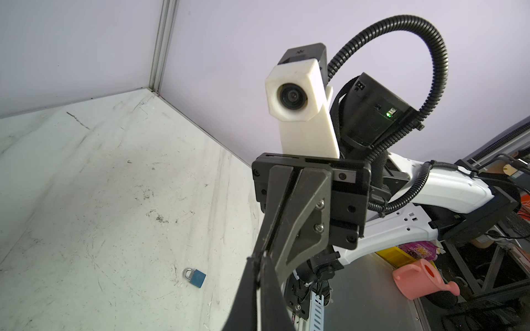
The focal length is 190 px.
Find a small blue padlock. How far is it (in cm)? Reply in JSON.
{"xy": [197, 277], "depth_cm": 38.1}
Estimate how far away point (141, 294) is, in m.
0.33
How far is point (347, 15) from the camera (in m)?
0.49
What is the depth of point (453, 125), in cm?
55.0
